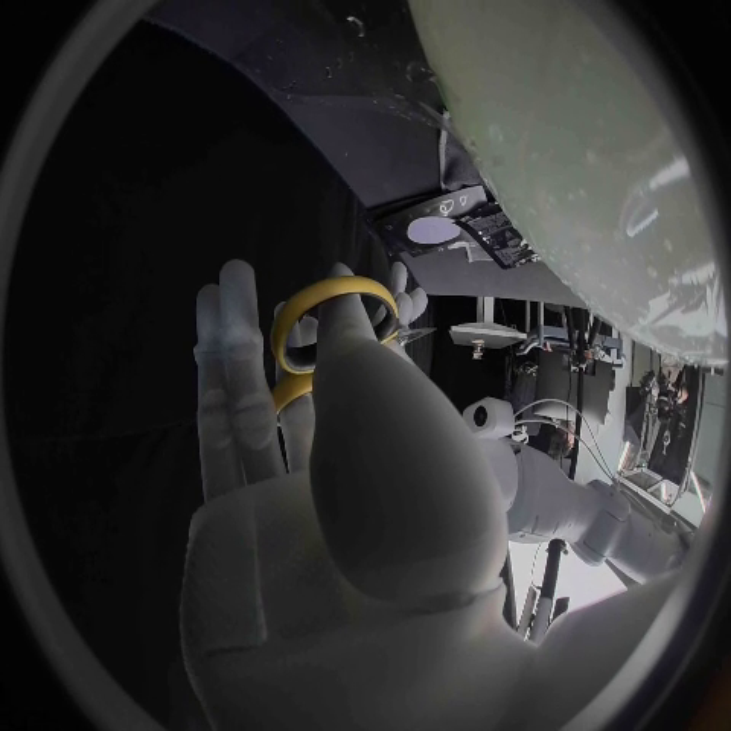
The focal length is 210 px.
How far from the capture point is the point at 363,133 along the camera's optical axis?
0.505 ft

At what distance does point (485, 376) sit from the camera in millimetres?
2348

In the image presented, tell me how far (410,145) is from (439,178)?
55mm

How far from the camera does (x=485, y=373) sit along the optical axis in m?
2.350

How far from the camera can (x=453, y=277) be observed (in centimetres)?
48.3

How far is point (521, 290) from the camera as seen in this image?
16.52 inches

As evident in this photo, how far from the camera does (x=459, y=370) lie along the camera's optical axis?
253.3 cm

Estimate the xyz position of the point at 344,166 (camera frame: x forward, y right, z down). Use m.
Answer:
(0.195, -0.017, -0.183)

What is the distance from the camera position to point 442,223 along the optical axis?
268 millimetres

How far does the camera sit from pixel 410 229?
11.59 inches

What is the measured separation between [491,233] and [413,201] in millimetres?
122

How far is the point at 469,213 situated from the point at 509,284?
283 millimetres

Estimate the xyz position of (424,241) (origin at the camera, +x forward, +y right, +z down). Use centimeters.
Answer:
(32.5, 11.2, -17.2)

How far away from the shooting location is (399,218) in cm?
27.1

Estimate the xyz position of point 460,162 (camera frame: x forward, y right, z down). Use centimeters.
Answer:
(16.9, 11.2, -17.9)
